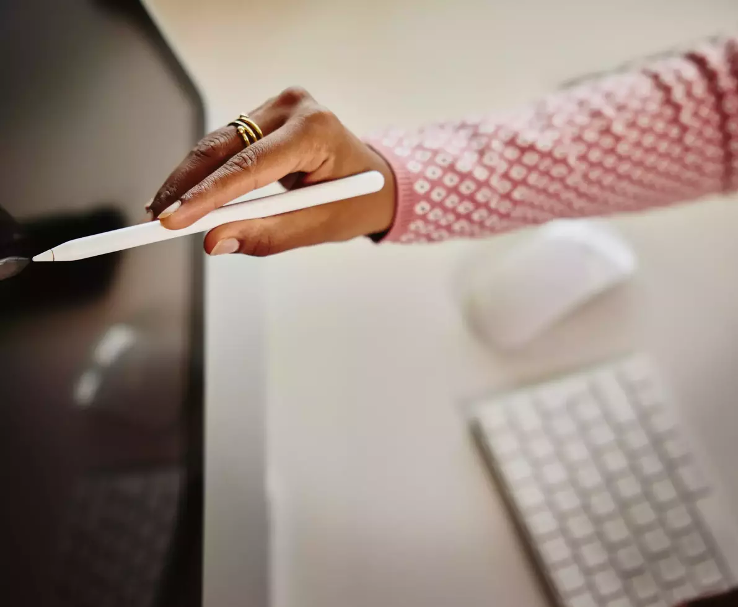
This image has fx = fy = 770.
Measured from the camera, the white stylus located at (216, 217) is 0.331 m away.
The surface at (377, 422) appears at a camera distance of 0.552 m.
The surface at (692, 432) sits 0.565 m from the camera.
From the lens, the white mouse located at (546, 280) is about 0.560 m away.
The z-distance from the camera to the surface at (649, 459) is 0.550 m.
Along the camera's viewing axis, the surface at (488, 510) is 0.539 m out.
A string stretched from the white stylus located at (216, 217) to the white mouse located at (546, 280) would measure 0.300 m.
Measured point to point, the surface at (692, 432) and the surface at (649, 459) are 0.043 m apart.
